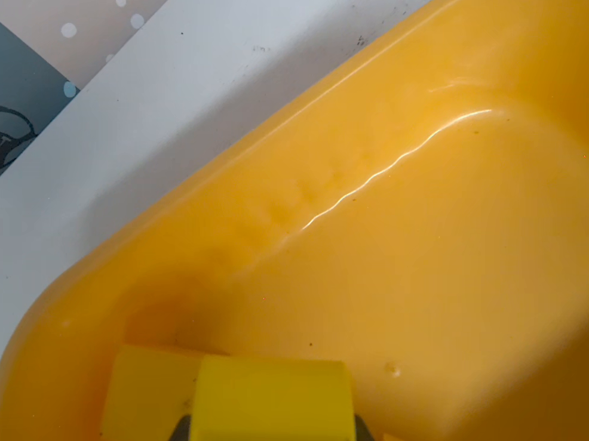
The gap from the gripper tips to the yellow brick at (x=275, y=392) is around 2 cm.
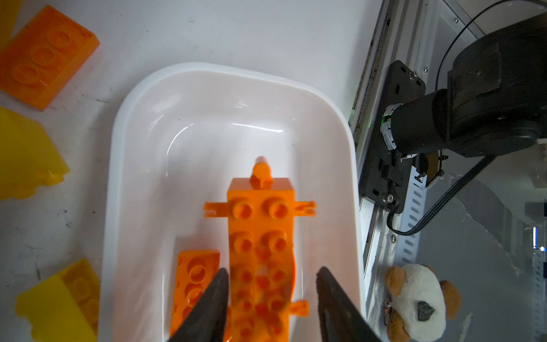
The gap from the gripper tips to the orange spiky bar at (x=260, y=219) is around 3 cm.
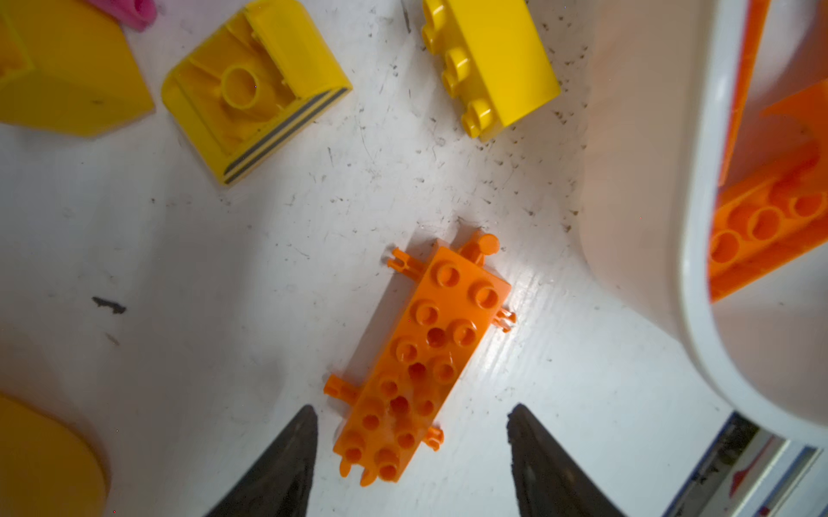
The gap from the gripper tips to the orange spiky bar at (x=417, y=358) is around 2 cm.
